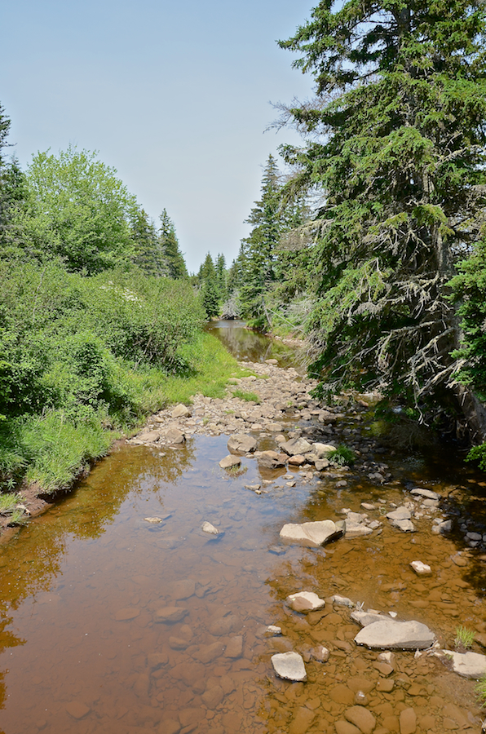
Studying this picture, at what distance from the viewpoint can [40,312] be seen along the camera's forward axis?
1079cm

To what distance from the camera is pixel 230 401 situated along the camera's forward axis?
16.4m

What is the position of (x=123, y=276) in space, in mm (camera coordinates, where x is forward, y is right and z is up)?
(20047, -6294, 4790)

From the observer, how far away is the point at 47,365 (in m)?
9.80

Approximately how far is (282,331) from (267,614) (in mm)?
32463

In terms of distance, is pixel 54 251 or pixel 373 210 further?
pixel 54 251

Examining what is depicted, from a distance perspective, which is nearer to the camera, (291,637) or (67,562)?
(291,637)

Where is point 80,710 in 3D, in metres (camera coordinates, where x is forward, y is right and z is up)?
(3.96, -1.69, -3.57)

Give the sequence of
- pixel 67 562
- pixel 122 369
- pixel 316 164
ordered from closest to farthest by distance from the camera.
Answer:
1. pixel 67 562
2. pixel 316 164
3. pixel 122 369

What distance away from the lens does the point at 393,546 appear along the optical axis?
6.87 m

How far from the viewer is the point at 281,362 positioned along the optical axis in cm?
2723

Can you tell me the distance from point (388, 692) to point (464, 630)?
1493mm

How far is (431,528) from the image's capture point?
7348 mm

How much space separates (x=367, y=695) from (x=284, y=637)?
3.73ft

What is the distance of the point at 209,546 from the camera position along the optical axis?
688 centimetres

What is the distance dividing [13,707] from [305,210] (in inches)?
469

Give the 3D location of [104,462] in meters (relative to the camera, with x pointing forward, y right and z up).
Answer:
(10.43, -3.79, -2.63)

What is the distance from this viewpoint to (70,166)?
2870cm

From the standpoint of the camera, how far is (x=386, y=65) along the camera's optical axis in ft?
28.8

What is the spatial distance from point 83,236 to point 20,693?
2719 cm

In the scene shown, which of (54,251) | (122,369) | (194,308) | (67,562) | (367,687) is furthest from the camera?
(54,251)

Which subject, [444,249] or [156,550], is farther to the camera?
[444,249]

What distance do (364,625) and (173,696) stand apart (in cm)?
252
